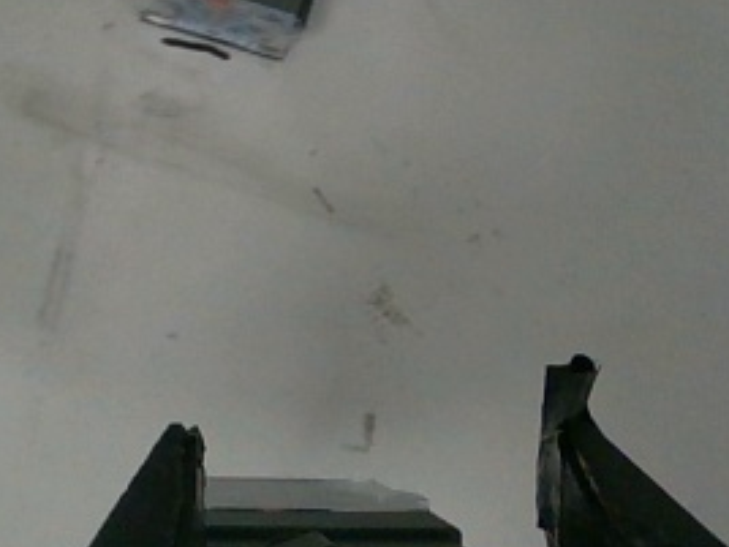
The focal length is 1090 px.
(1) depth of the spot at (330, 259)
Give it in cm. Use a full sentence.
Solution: In camera coordinates, the spot at (330, 259) has a depth of 22.4 centimetres.
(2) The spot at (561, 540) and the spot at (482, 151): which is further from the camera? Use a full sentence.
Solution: As for the spot at (561, 540) and the spot at (482, 151), the farther away is the spot at (482, 151).
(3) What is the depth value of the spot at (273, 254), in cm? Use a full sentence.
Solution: Judging by eye, the spot at (273, 254) is 22.2 centimetres from the camera.
